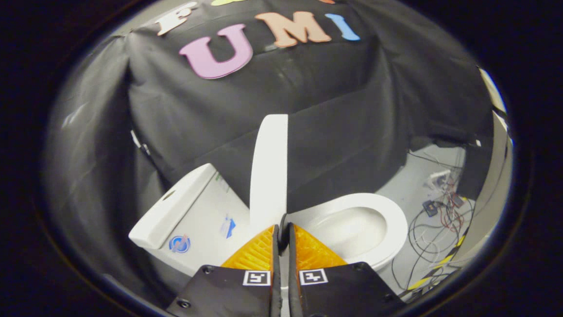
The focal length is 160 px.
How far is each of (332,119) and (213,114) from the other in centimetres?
55.4

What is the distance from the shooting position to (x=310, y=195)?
822mm

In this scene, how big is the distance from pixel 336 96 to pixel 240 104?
46.7 cm

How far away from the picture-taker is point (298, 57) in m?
0.594

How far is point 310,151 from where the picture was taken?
754 mm

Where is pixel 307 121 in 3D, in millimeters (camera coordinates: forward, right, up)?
(713, 118, 196)

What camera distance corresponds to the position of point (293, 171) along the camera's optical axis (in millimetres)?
755

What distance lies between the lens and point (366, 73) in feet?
2.323

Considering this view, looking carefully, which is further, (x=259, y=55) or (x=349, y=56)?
(x=349, y=56)

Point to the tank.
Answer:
(188, 212)

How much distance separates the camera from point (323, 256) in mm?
81

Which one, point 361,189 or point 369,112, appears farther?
point 361,189

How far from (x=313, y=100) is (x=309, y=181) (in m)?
0.457

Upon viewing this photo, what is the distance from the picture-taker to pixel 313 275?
0.059 meters

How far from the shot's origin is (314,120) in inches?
28.33

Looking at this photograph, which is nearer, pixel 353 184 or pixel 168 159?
pixel 168 159

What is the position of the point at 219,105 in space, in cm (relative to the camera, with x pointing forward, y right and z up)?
(60.0, -26.1, 25.6)

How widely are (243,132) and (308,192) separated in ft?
1.564
